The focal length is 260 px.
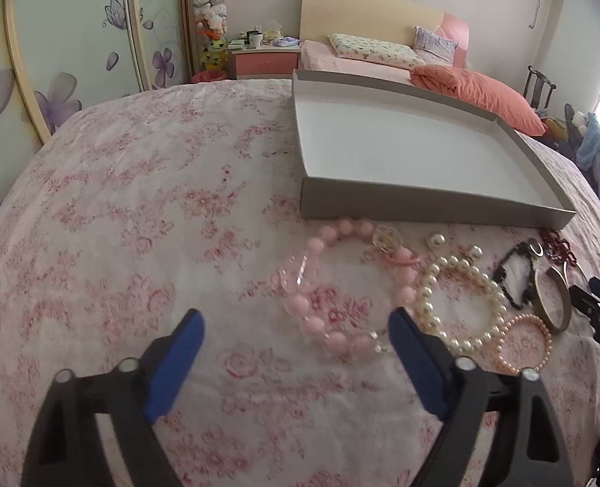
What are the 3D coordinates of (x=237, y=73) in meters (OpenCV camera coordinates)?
(-0.443, -1.220, 1.524)

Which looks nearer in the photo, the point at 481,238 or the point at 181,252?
the point at 181,252

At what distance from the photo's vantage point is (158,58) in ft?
3.610

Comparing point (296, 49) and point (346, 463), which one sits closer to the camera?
point (346, 463)

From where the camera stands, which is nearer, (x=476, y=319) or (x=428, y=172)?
(x=476, y=319)

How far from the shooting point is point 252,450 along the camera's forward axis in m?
0.090

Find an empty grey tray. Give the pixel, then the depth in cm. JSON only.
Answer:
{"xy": [425, 205], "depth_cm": 15.9}

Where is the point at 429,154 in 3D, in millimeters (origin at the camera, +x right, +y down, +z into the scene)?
(133, -91, 231)

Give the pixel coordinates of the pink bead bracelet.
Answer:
(320, 327)

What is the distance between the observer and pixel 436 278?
0.495 ft

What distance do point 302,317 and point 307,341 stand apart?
0.013 meters

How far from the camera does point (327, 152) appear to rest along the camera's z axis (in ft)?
0.694

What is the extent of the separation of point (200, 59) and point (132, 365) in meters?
2.229

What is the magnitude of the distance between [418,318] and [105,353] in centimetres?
18.0

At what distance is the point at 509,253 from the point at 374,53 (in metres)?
1.745

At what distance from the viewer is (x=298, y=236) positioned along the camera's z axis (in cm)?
16.1

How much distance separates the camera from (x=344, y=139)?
22.6 centimetres

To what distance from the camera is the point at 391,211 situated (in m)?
0.164

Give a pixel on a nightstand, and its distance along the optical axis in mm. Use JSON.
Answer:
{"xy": [265, 60], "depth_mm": 1468}

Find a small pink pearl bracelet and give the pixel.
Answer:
(509, 325)

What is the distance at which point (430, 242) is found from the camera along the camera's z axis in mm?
161

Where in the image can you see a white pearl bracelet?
(488, 294)
